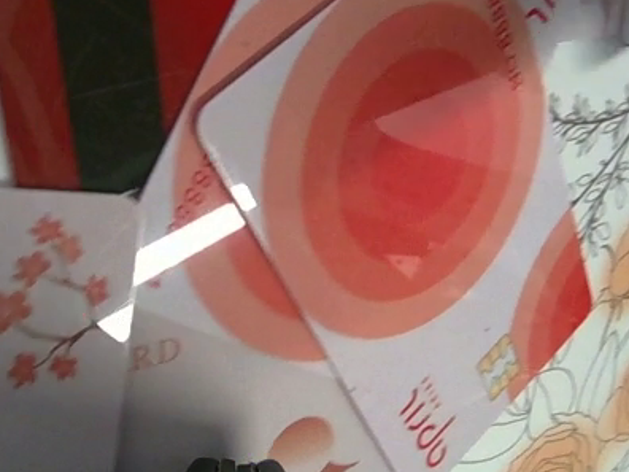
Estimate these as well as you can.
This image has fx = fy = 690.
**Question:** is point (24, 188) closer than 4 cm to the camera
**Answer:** No

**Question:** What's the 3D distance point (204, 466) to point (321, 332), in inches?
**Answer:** 1.0 in

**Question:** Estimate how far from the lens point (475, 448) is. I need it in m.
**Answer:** 0.135 m

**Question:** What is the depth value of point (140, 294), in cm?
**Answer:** 8.0 cm

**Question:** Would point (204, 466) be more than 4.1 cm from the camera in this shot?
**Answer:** Yes

